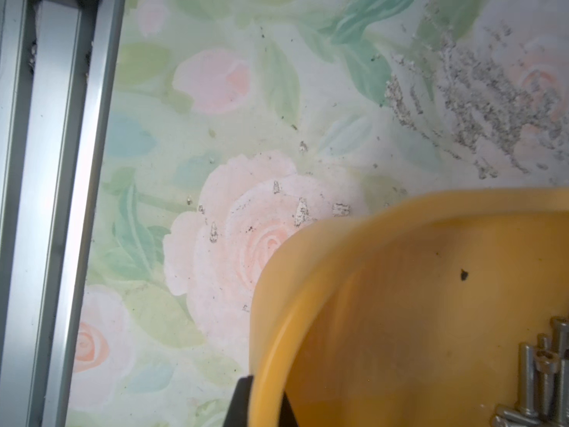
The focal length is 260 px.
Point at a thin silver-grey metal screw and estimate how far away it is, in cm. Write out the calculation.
Pixel: (524, 406)
Edges: (522, 342), (527, 416)
Size in pixels = √((527 - 522)² + (416 - 342)²) = 74 px
Actual size ≈ 4.2 cm
Distance from the camera = focal length × actual size / size in pixels = 260 × 4.2 / 74 = 14.8 cm
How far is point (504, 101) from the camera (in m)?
0.154
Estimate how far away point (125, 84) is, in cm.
15.1
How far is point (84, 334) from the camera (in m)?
0.167
